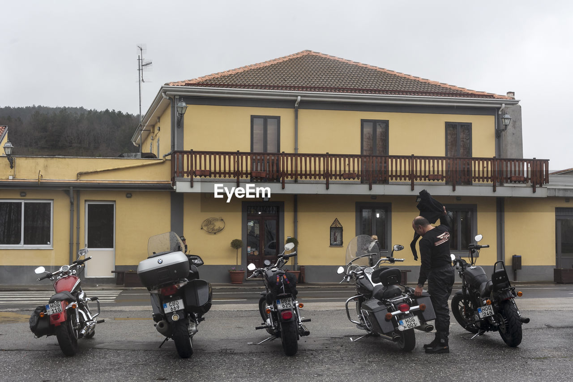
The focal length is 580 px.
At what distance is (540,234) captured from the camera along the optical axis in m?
21.7

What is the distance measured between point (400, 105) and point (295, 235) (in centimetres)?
615

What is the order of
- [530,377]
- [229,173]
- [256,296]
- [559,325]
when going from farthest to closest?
[229,173], [256,296], [559,325], [530,377]

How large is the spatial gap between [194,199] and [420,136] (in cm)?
851

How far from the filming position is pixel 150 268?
22.5 ft

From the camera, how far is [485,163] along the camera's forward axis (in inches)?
829

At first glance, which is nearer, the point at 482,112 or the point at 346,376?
the point at 346,376

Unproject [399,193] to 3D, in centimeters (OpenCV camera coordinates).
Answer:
(386, 9, 1992)

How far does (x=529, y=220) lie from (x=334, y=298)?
11.0 m

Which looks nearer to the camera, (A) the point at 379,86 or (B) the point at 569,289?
(B) the point at 569,289

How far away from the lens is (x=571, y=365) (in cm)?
657

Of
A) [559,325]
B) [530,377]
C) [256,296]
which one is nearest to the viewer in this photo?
[530,377]

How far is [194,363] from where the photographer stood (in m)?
6.71

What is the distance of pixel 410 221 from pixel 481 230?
263 centimetres

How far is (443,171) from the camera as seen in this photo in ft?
67.4

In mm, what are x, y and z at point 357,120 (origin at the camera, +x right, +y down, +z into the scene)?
(2559, -2551, 21016)

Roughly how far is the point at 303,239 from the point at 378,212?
2895 mm

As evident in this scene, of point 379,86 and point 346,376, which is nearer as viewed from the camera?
point 346,376

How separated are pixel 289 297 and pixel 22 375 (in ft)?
10.2

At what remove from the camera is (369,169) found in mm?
19953

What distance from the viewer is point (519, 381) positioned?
5914 mm

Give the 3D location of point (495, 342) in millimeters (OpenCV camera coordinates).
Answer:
(2765, 2005, 7699)

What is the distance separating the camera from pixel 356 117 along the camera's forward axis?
21016 mm
